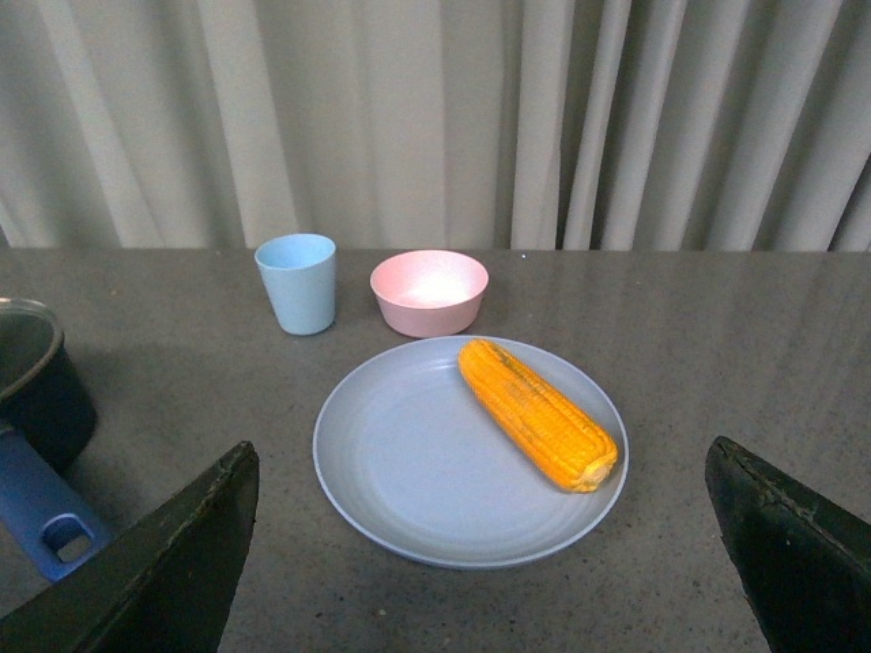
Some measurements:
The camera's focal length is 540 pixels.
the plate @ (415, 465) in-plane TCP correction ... 0.024 m left / 0.214 m down
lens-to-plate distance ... 0.398 m
